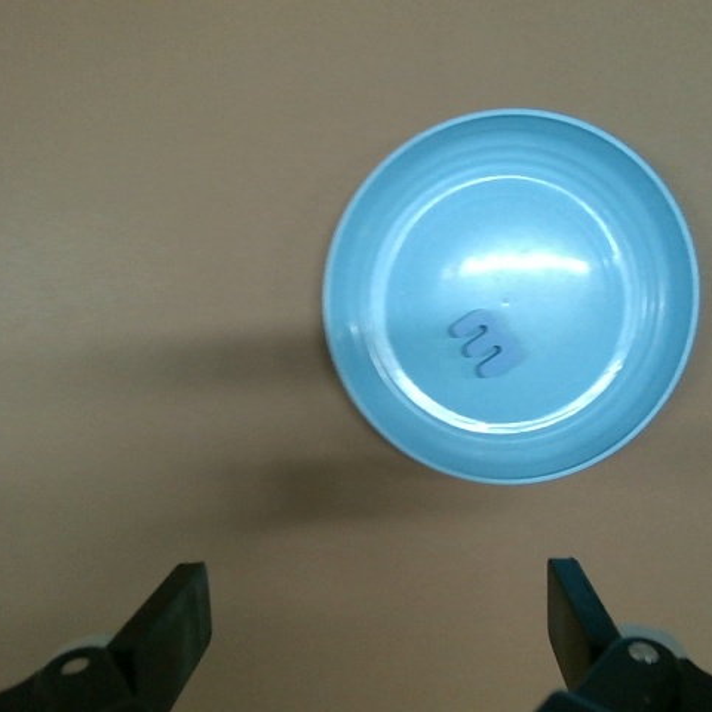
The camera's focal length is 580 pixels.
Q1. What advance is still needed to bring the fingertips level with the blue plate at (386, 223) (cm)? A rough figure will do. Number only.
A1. 16

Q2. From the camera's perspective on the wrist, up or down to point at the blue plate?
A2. up

